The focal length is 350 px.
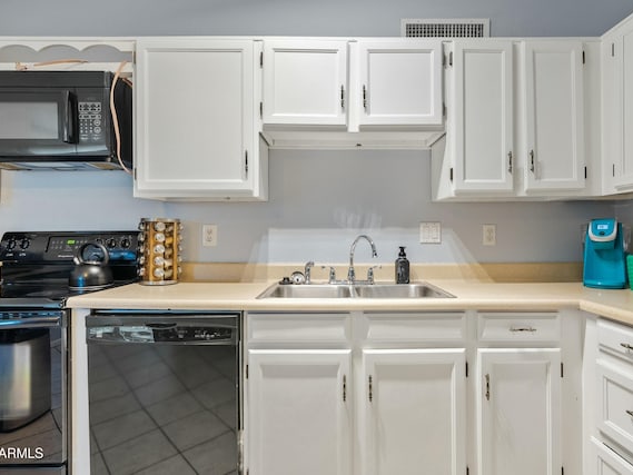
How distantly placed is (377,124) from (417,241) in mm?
708

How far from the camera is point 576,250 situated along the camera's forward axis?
1.96 meters

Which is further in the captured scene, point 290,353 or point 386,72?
point 386,72

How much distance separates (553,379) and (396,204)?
1069 mm

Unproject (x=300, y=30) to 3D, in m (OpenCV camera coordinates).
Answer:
(-0.09, -1.18, 2.00)

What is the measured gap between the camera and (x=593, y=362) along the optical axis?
1.32m

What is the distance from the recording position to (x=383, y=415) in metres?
1.37

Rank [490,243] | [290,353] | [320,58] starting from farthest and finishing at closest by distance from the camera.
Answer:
[490,243], [320,58], [290,353]

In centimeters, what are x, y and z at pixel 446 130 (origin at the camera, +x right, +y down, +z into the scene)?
(62, -51, 166)

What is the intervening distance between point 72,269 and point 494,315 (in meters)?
1.96

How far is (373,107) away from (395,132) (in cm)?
17

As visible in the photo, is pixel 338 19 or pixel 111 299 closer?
pixel 111 299

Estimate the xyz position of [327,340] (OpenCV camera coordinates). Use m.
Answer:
(0.04, 0.41, 1.38)

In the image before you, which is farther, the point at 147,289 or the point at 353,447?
the point at 147,289

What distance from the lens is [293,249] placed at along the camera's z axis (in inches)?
77.9

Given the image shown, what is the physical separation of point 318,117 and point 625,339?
1438 mm

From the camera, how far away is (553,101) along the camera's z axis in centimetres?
163

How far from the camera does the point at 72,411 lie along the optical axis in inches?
55.2

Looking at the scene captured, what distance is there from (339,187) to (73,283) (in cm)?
138

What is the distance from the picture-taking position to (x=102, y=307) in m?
1.39

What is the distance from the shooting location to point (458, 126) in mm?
1628

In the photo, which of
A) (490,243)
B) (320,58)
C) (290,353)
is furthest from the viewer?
(490,243)

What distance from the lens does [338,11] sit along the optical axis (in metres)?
1.99
